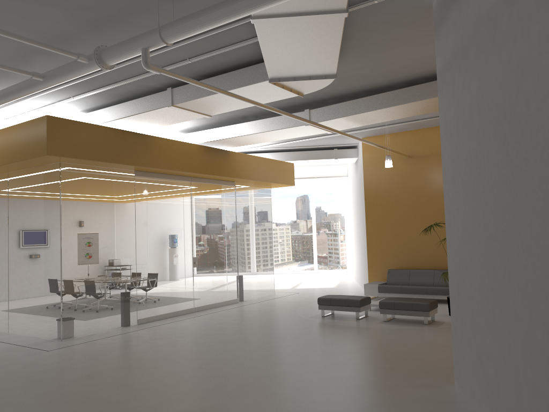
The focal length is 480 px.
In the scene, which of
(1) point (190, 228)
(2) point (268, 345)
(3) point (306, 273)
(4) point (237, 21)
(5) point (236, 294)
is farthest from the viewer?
(3) point (306, 273)

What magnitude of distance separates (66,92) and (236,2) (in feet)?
17.1

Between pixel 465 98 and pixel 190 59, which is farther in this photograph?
pixel 190 59

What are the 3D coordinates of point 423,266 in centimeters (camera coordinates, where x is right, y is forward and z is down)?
(396, 1266, 162)

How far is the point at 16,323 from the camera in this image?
374 inches

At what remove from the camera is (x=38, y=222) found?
9.16m

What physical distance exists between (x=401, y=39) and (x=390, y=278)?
7.41 meters

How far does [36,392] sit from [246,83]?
16.6 ft

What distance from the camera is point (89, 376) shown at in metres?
6.34

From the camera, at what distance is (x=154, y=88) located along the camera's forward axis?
338 inches

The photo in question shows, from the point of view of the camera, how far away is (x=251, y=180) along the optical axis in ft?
42.2

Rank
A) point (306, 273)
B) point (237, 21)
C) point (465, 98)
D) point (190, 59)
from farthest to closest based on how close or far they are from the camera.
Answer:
point (306, 273) > point (190, 59) > point (237, 21) > point (465, 98)

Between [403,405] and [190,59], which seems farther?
[190,59]

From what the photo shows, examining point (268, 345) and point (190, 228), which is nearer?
point (268, 345)

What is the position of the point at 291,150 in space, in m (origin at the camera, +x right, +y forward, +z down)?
(0.55, 15.39, -1.80)

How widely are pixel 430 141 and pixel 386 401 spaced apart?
9.03 metres

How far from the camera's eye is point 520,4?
3.42 metres

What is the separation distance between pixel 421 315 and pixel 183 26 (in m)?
6.74

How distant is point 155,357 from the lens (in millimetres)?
7222

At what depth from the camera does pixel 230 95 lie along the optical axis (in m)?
6.69

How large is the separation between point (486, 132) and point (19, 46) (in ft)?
19.9

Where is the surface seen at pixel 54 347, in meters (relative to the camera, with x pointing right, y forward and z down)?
(-3.78, 8.18, 2.43)

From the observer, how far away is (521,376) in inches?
145
